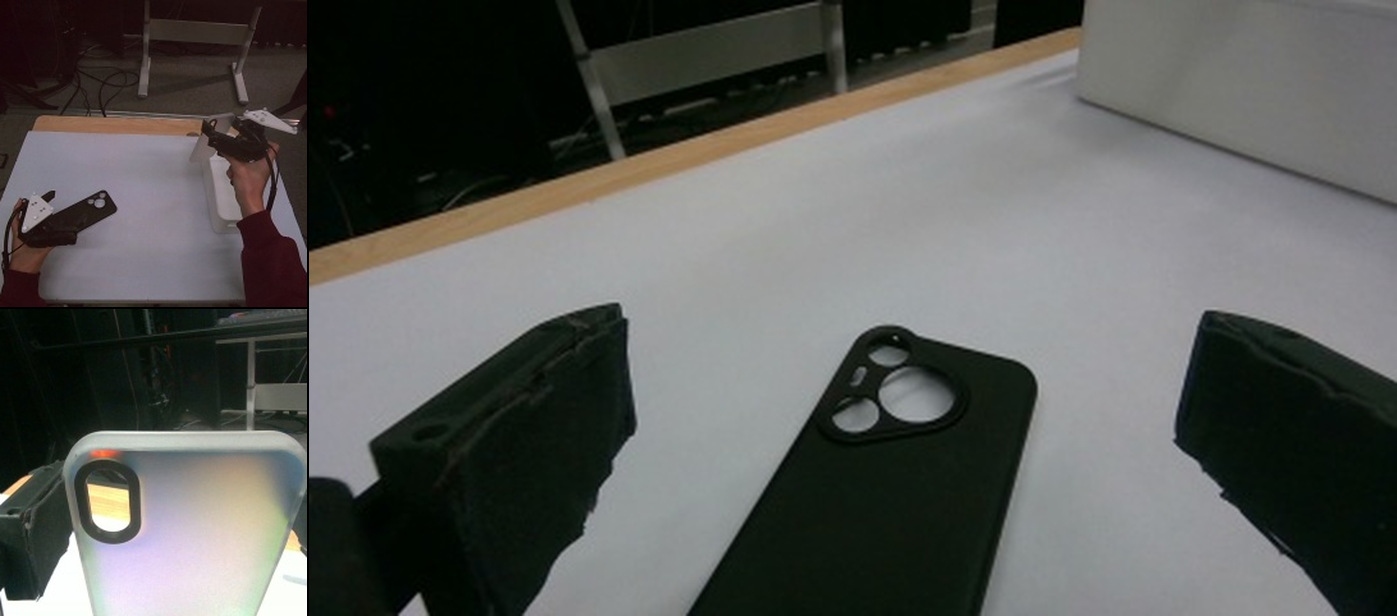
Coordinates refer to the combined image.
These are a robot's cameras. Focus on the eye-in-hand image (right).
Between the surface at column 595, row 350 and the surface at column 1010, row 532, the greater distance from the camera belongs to the surface at column 1010, row 532.
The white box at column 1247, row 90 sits 13.3 inches from the camera.
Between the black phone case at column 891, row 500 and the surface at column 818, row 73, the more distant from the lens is the surface at column 818, row 73.
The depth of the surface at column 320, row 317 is 11.4 inches.
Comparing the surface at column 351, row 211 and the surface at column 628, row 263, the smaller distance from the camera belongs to the surface at column 628, row 263.
